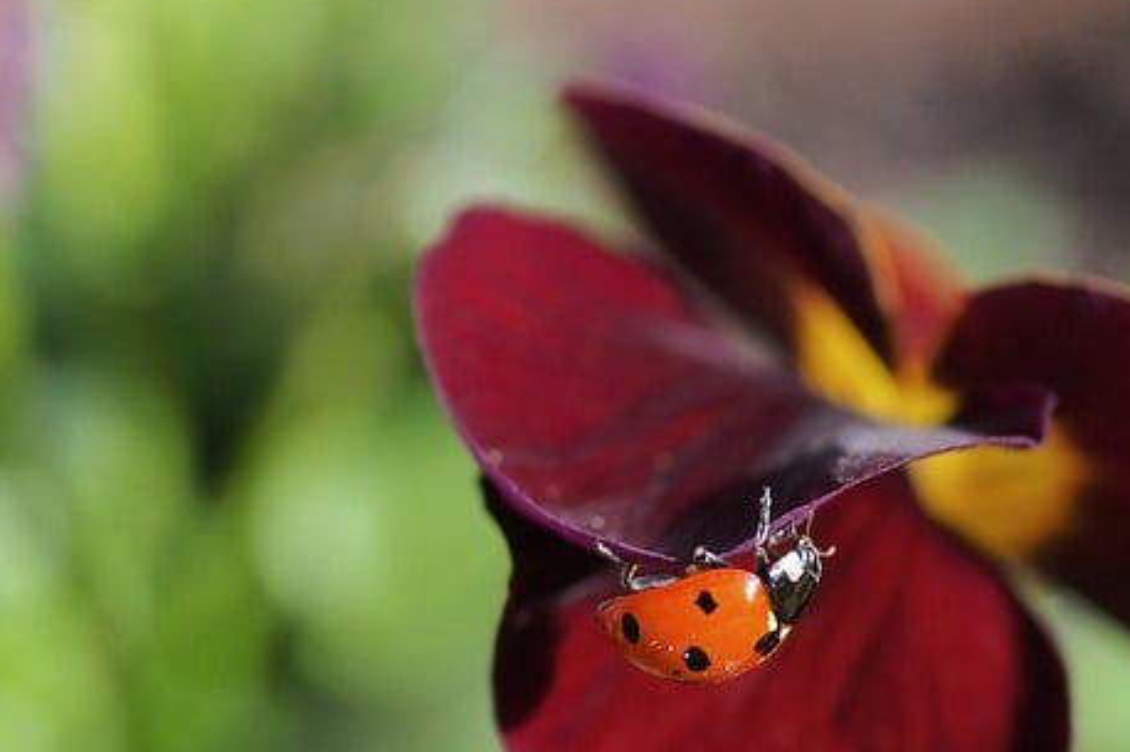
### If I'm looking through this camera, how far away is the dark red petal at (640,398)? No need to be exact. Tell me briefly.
Close to 5 in.

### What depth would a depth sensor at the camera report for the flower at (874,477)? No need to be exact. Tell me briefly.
Around 4 in.

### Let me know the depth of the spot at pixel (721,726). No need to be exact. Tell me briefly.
Around 5 in.

